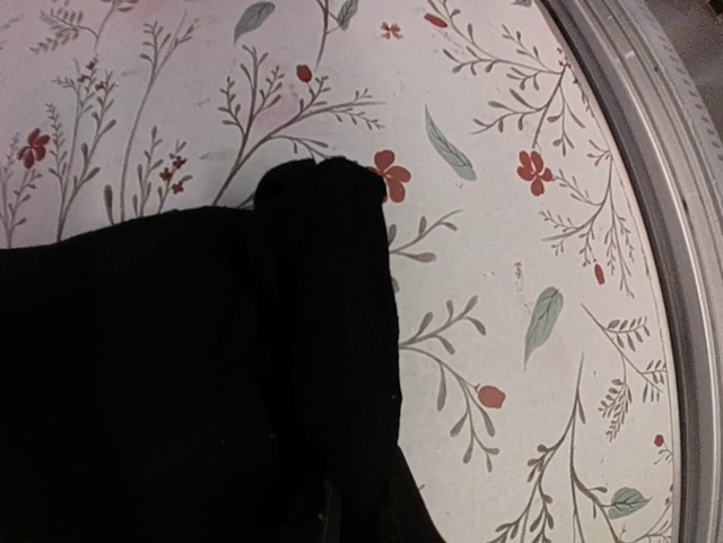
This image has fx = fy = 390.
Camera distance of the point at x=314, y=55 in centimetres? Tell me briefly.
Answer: It's 12.6 centimeters away.
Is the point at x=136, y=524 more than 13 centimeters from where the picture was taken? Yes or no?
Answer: no
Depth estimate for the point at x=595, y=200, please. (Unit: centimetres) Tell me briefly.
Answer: About 14.3 centimeters.
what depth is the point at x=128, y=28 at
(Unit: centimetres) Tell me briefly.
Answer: 11.2 centimeters, roughly.
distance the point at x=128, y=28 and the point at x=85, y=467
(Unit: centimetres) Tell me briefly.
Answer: Straight line: 15.0 centimeters.
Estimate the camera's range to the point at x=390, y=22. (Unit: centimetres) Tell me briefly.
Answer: Maybe 13.8 centimeters.
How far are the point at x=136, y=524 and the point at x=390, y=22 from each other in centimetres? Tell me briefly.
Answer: It's about 19.2 centimeters.
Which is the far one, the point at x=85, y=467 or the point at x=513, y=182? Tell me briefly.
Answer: Probably the point at x=513, y=182.
